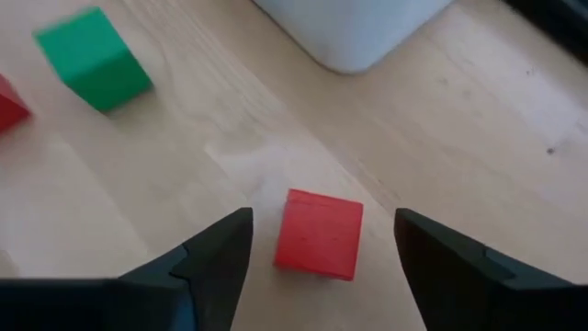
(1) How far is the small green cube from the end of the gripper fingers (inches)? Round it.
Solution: 5 inches
